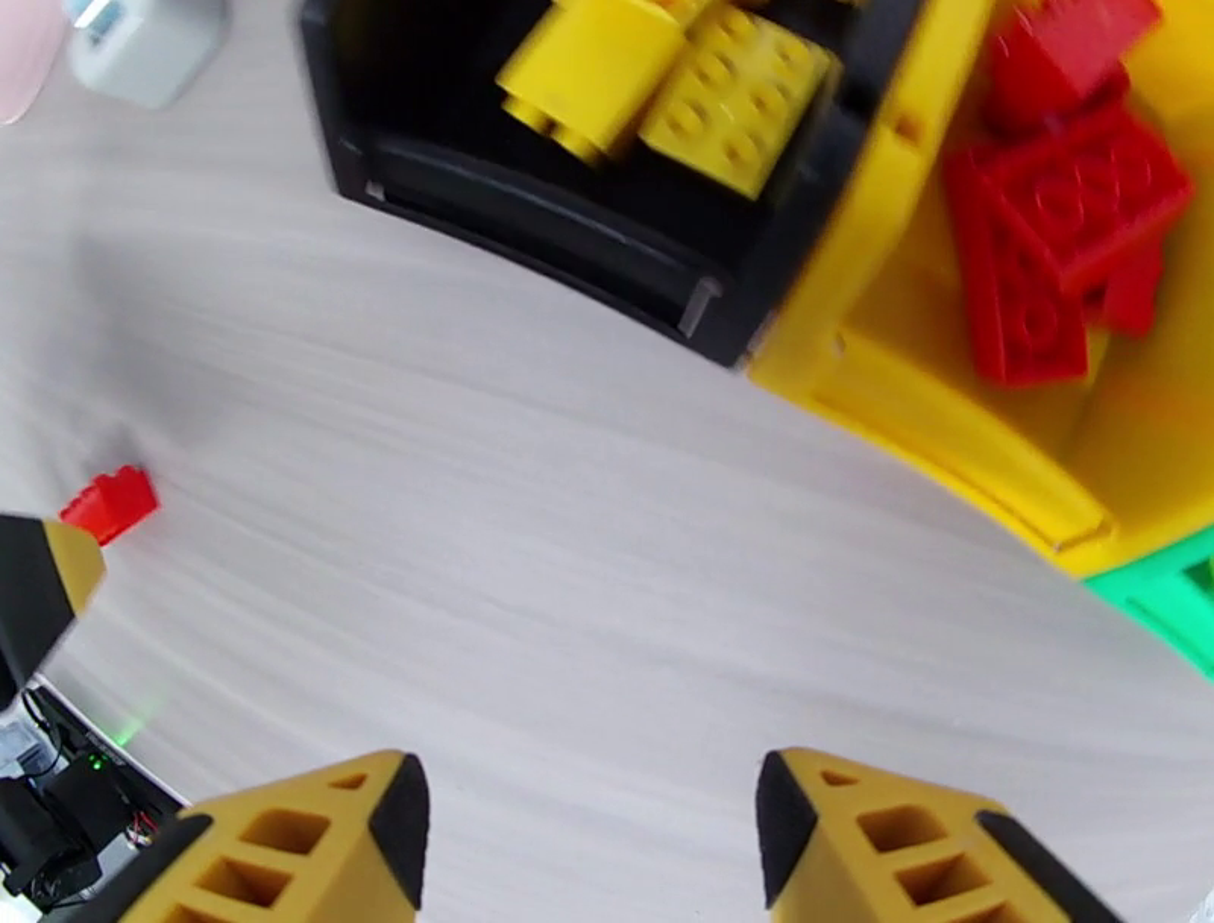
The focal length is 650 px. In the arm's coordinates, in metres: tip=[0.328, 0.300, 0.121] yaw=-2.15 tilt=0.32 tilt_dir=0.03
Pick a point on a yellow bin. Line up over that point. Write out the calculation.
Yellow bin: pixel (1093, 469)
Spot straight below the gripper: (678, 553)
Error right in the image ≈ 0.126 m
Error up in the image ≈ 0.034 m
Image right, in the arm's axes = (cos(yaw), sin(yaw)) = (cos(-2.15), sin(-2.15)) = (-0.547, -0.837)
Image up, in the arm's axes = (-sin(yaw), cos(yaw)) = (0.837, -0.547)
Move = error right × image right + error up × image up = 0.126 × (-0.547, -0.837) + 0.034 × (0.837, -0.547) = (-0.040, -0.124) m
New position = tip + move = (0.328, 0.300) + (-0.040, -0.124) = (0.288, 0.176) m
Distance to move = √((-0.040)² + (-0.124)²) = 0.130 m
Already lined up (within 0.02 m)? 0.130 ≥ 0.02, so no
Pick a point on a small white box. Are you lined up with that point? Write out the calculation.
Small white box: pixel (154, 46)
Spot straight below the gripper: (678, 553)
Error right in the image ≈ -0.187 m
Error up in the image ≈ 0.193 m
Image right, in the arm's axes = (cos(yaw), sin(yaw)) = (cos(-2.15), sin(-2.15)) = (-0.547, -0.837)
Image up, in the arm's axes = (-sin(yaw), cos(yaw)) = (0.837, -0.547)
Move = error right × image right + error up × image up = -0.187 × (-0.547, -0.837) + 0.193 × (0.837, -0.547) = (0.264, 0.051) m
New position = tip + move = (0.328, 0.300) + (0.264, 0.051) = (0.592, 0.351) m
Distance to move = √(0.264² + 0.051²) = 0.269 m
Lined up (within 0.02 m)? 0.269 ≥ 0.02, so no
